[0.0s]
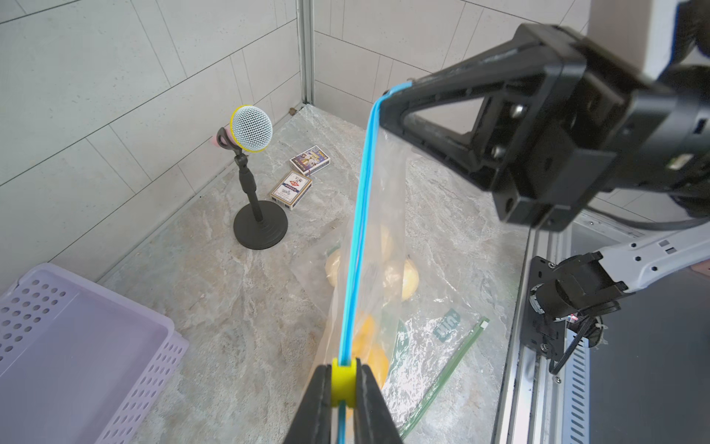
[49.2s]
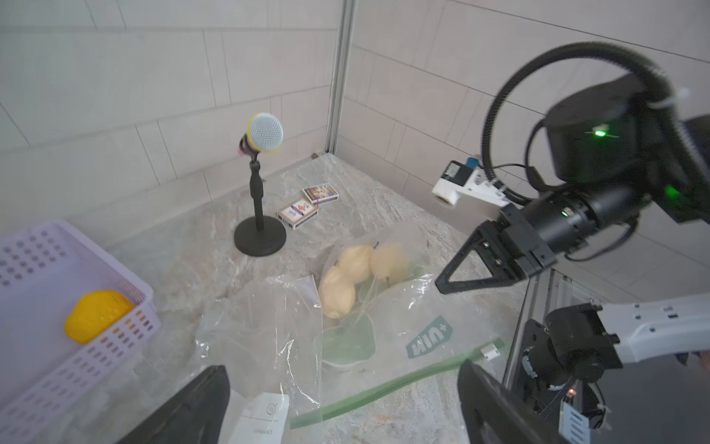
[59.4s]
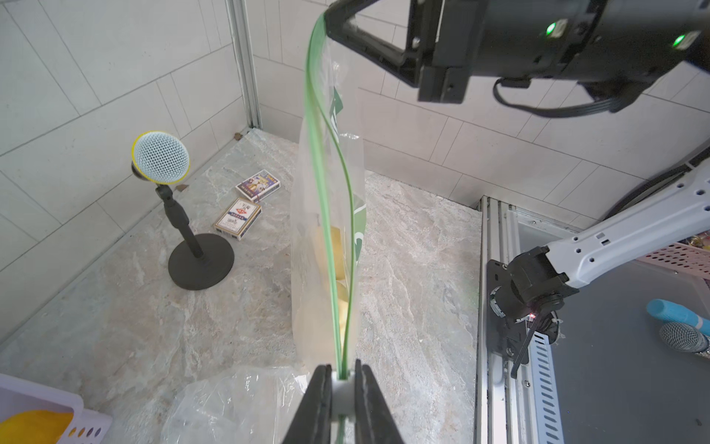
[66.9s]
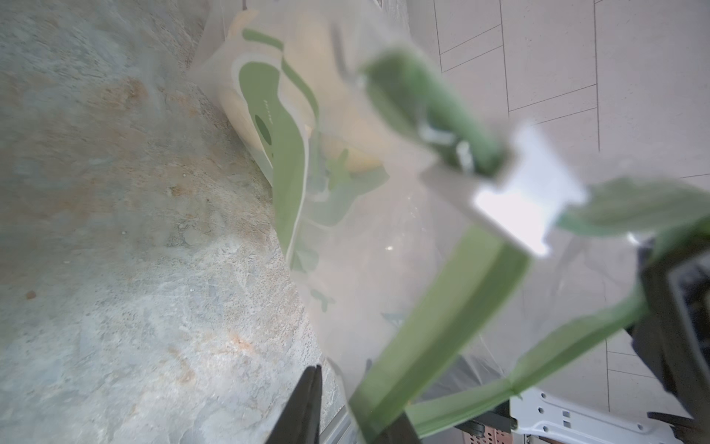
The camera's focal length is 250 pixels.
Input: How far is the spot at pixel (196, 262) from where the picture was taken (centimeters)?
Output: 18.4 centimetres.
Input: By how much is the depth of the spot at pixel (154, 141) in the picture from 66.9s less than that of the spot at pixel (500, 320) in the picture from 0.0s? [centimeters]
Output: 31.1 centimetres.
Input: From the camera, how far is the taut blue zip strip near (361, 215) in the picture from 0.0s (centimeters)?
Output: 10.8 centimetres.
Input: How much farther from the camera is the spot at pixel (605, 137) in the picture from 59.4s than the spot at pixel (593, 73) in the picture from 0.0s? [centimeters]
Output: 40.4 centimetres.
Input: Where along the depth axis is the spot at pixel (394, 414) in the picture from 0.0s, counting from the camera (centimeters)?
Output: 38.8 centimetres.
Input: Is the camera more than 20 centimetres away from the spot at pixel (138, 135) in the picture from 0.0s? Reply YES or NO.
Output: YES.
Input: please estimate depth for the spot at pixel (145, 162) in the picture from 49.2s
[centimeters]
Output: 49.1 centimetres.
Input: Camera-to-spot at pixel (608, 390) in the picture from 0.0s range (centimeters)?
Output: 42.9 centimetres.
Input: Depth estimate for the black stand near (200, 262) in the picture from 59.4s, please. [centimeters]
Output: 46.5 centimetres.
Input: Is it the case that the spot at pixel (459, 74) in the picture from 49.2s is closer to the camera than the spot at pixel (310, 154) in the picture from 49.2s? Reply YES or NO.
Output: YES.
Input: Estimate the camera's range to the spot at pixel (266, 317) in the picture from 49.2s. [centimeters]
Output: 43.8 centimetres.
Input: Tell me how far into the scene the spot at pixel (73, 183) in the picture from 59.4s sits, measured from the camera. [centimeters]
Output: 40.6 centimetres.
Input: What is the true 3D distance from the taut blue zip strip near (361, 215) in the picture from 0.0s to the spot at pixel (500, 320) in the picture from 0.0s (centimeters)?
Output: 50.1 centimetres.
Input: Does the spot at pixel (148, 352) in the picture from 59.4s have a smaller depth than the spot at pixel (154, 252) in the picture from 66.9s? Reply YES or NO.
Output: NO.
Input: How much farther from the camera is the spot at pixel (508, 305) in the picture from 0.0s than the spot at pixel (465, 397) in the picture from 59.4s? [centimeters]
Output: 9.1 centimetres.
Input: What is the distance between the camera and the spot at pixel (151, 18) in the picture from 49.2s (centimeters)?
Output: 39.6 centimetres.
